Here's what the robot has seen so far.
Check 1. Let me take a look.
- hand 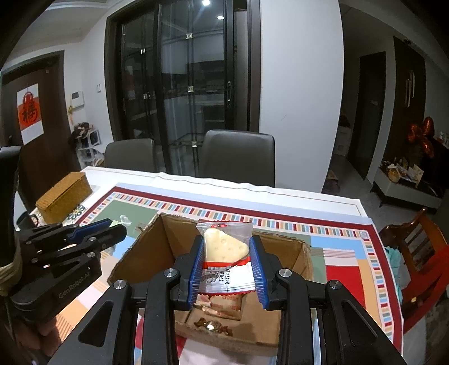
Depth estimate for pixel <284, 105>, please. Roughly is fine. Its depth is about 104 centimeters.
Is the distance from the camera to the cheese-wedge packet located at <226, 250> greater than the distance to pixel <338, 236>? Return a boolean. false
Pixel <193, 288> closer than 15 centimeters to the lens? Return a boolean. true
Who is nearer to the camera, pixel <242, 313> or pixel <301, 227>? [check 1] Pixel <242, 313> is nearer.
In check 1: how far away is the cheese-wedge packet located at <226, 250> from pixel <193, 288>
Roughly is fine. I'd say 4 centimeters.
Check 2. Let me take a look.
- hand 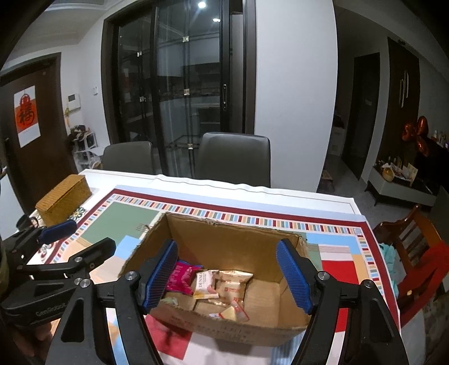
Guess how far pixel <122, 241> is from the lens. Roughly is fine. 40 centimeters.
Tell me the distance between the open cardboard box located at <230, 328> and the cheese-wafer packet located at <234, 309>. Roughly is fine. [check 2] approx 12 centimeters
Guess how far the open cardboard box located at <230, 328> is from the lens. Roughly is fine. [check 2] Maybe 15 centimeters.
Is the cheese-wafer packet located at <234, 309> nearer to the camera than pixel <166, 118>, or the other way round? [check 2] Should be the cheese-wafer packet located at <234, 309>.
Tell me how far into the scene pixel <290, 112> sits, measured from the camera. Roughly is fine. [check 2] About 108 centimeters.
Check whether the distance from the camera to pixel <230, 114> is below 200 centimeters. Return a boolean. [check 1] true
